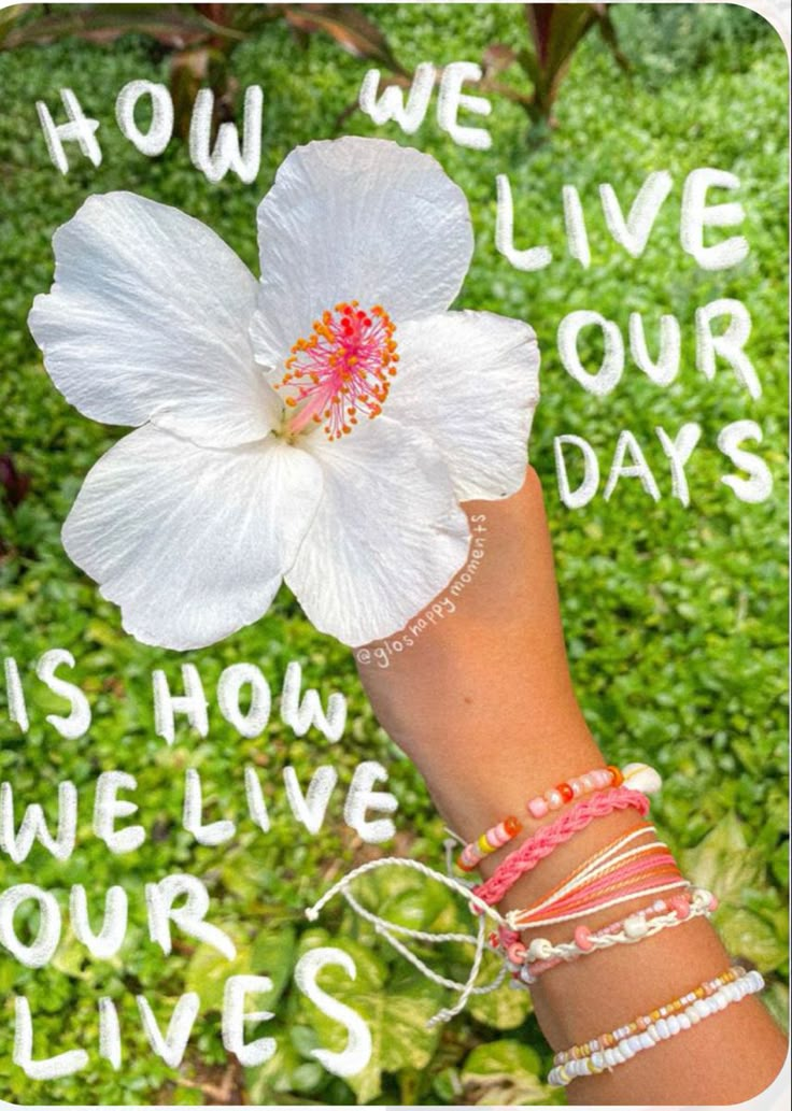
The physical length of the beaded bracelet at (x=654, y=1028) comes to roughly 6.4 centimetres.
Measured across, the white hibiscus flower comes to 13.4 centimetres.
The real-world distance between the white hibiscus flower at (x=287, y=400) and the beaded bracelet at (x=654, y=1028) is approximately 19.3 centimetres.
